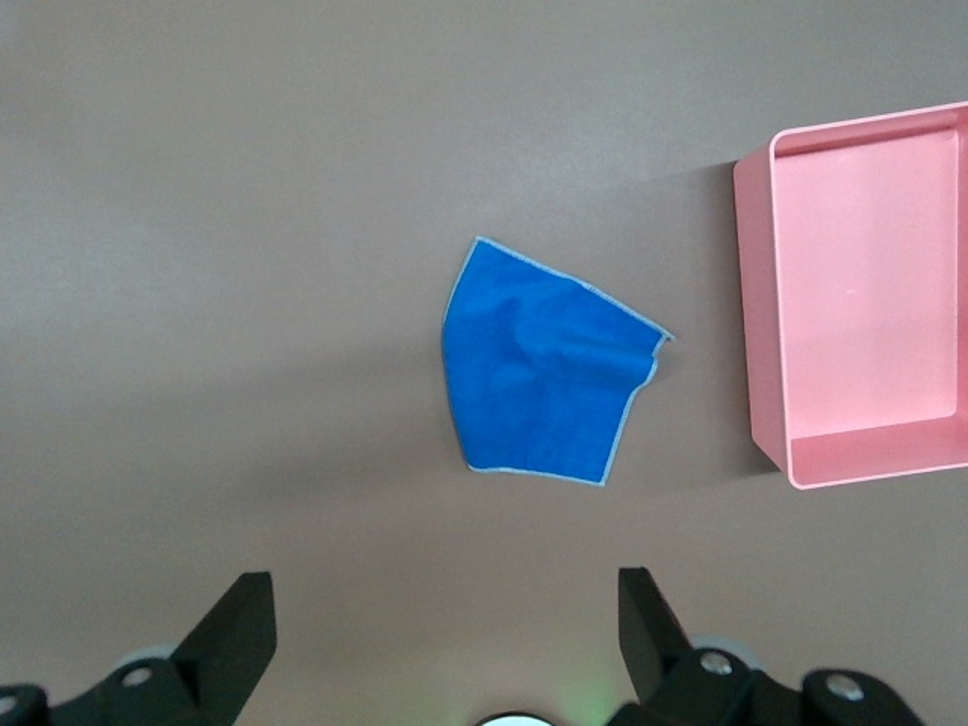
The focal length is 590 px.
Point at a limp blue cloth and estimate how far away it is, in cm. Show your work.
Pixel: (549, 362)
Edge pixels: (490, 470), (576, 280)
Span in pixels = sqrt((576 - 490)**2 + (470 - 280)**2) = 209 px
True span ~ 22.4 cm
Distance = focal length * true span / span in pixels = 590 * 22.4 / 209 = 63.2 cm
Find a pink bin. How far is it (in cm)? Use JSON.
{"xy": [852, 207], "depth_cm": 58.5}
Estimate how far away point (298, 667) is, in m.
0.698
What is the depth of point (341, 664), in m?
0.697
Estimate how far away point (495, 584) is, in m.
0.676
